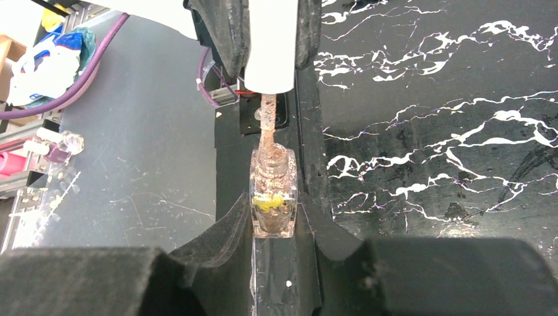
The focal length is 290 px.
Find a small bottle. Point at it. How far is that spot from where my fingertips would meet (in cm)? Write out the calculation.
Where the fingertips would meet: at (264, 194), depth ≈ 14.9 cm
Small bottle: at (62, 146), depth ≈ 50.0 cm
Forward = object depth - fingertip depth = 50.0 - 14.9 = 35.1 cm
Right of the fingertips ≈ -37.6 cm
Down from the fingertips ≈ -4.3 cm
Total distance = √(forward² + right² + down²) = √(35.1² + (-37.6)² + (-4.3)²) = 51.6 cm
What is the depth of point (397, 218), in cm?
28.7
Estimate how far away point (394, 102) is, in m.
0.326
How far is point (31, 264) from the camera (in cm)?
3.6
